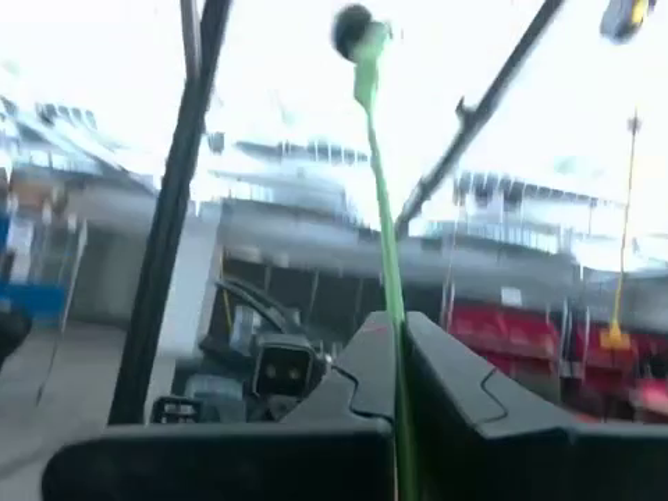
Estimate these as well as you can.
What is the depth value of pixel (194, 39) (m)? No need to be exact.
0.7 m

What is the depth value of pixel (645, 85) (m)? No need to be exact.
3.0 m

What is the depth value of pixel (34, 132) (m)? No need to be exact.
4.2 m

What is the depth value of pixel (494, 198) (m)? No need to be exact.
4.6 m

